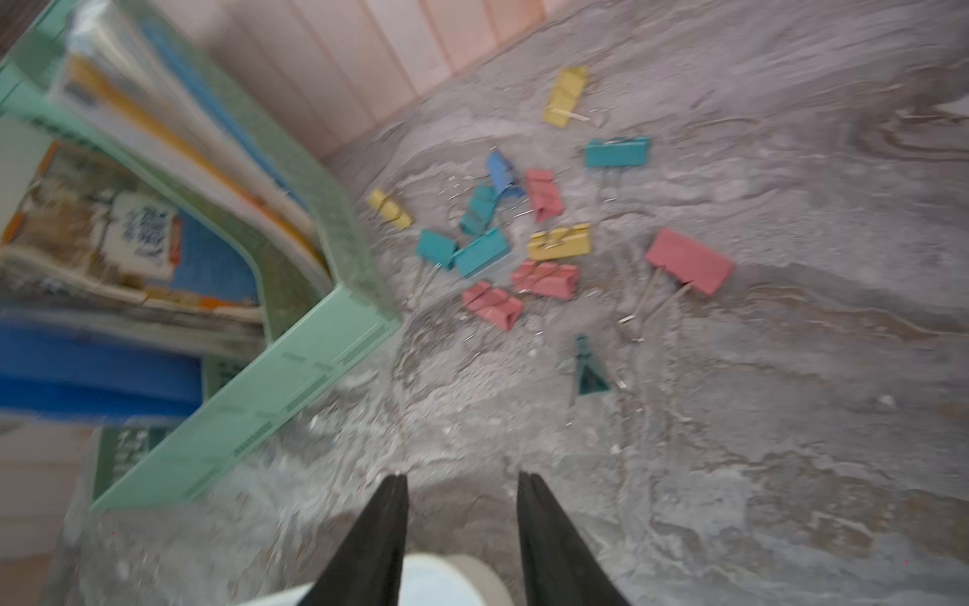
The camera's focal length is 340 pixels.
Operator: Swiping the yellow clip near x=560, y=243 away from the gripper: right or left, from the camera's view?
Robot: right
Operator: If you had to nudge the yellow clip near x=560, y=243 into the gripper's reach, which direction, right or left, in the camera frame would you nudge it?
Robot: left
